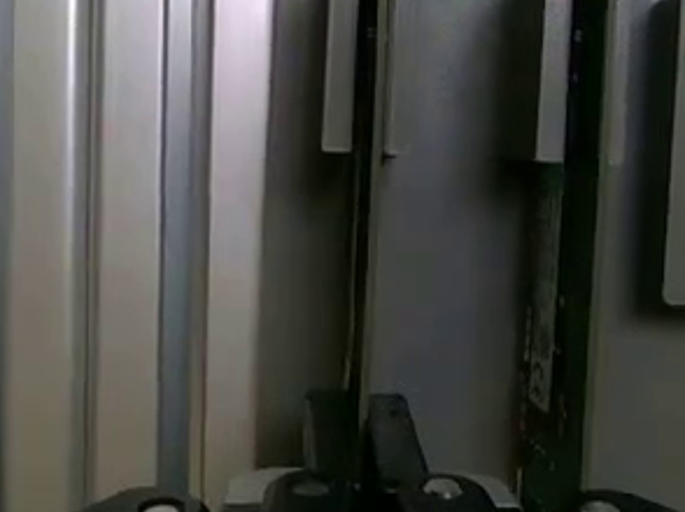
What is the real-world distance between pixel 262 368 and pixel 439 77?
6.7cm

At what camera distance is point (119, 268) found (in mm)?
184

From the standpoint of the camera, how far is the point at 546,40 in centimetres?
15.5

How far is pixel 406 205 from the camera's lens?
0.179m

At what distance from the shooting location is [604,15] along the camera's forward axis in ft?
0.495

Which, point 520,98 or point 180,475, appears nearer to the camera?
point 520,98

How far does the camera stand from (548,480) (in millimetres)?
172

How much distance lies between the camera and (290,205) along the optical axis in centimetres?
18.0

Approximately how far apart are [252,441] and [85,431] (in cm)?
3.4

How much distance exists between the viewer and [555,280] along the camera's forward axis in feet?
0.553

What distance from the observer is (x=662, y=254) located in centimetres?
17.6

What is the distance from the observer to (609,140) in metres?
0.154

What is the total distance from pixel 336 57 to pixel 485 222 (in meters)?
0.046

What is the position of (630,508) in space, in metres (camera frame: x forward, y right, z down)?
(0.109, 0.033, 0.029)

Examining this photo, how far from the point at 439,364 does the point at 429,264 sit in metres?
0.020

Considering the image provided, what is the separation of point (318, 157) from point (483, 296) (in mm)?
42

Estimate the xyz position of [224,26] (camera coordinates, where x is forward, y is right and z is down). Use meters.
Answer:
(0.179, -0.024, -0.046)

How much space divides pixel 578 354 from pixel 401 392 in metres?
0.038

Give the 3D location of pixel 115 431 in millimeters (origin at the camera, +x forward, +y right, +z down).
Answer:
(187, -46, 35)
